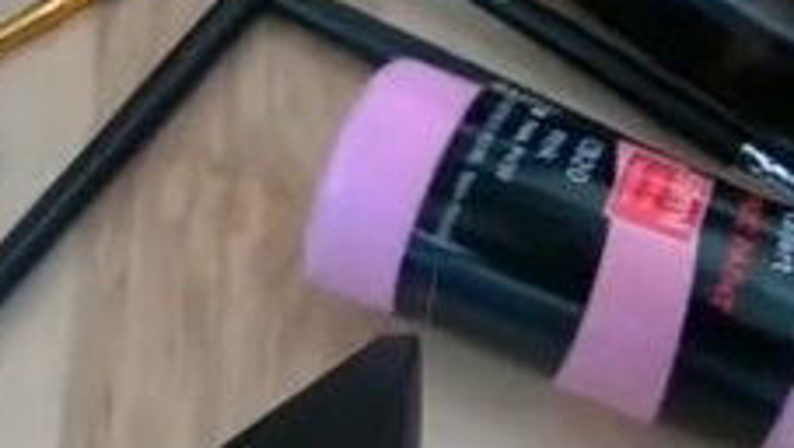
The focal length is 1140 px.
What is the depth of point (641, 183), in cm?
14.4
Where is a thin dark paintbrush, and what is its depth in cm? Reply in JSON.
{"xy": [169, 82], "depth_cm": 17.9}
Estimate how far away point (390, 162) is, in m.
0.144
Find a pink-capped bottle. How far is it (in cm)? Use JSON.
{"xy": [512, 225], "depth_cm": 14.1}
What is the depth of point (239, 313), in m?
0.165
